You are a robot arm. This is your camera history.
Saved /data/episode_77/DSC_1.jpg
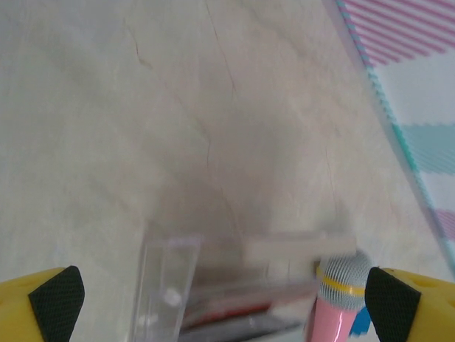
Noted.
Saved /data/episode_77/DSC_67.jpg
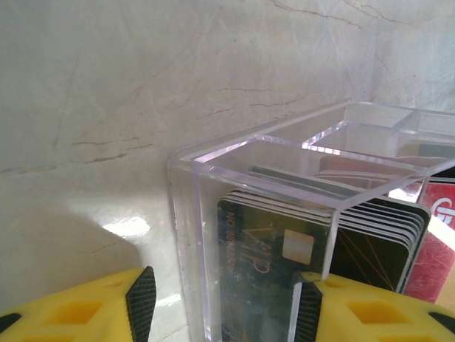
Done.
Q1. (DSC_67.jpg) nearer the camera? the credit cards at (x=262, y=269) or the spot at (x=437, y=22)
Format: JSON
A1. {"estimate": "credit cards at (x=262, y=269)"}

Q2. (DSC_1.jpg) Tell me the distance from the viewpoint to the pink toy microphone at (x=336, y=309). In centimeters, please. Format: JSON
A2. {"estimate_cm": 24.6}

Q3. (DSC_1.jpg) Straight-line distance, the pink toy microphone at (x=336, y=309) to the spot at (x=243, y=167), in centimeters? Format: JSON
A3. {"estimate_cm": 14.8}

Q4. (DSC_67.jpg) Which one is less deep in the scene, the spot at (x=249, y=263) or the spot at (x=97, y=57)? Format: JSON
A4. {"estimate": "spot at (x=97, y=57)"}

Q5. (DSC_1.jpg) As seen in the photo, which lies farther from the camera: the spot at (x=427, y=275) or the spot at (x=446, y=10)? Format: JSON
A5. {"estimate": "spot at (x=427, y=275)"}

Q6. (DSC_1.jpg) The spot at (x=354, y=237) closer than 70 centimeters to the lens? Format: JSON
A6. {"estimate": true}

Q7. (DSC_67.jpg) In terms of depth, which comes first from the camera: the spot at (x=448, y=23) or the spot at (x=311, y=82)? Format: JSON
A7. {"estimate": "spot at (x=311, y=82)"}

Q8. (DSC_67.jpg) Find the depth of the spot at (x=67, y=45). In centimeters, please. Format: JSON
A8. {"estimate_cm": 6.0}

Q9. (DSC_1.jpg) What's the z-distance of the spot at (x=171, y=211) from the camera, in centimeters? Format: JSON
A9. {"estimate_cm": 19.0}

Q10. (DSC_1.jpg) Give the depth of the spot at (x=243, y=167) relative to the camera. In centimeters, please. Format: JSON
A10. {"estimate_cm": 21.9}

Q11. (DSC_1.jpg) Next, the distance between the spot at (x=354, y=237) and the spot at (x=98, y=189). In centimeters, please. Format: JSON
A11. {"estimate_cm": 26.3}

